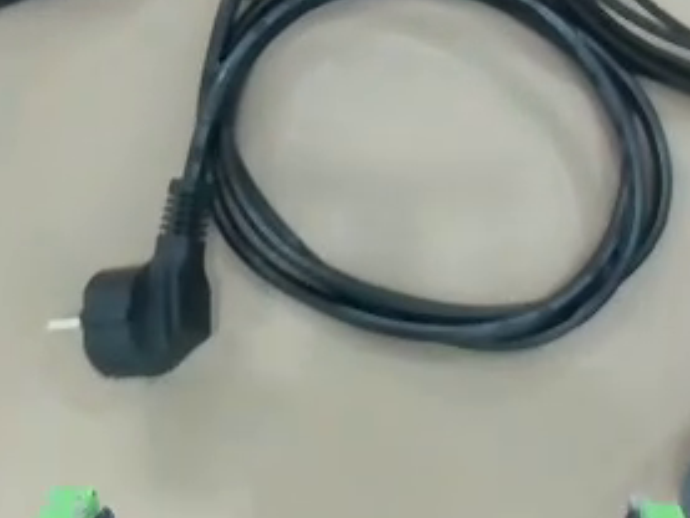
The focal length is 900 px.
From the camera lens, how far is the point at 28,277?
315 millimetres

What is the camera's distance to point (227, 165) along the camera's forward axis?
304 mm

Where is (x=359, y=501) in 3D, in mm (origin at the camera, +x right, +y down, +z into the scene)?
(5, 86, 312)

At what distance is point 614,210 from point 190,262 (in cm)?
14.8

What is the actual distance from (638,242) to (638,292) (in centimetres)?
2.0

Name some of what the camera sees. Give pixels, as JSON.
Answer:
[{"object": "plug cable", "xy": [143, 317]}]

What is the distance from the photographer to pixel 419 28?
1.035 ft

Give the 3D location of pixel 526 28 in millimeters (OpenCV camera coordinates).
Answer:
(65, -83, 315)

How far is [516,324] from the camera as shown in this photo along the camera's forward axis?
30.1 centimetres

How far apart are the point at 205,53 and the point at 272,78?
2.6cm

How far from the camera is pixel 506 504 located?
31.1 centimetres

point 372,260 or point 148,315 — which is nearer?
point 148,315

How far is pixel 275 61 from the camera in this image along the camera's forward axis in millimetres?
316

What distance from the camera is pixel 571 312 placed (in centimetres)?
30.2

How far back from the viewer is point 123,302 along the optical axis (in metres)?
0.28

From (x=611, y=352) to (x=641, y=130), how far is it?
79mm

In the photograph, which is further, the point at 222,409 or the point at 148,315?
the point at 222,409
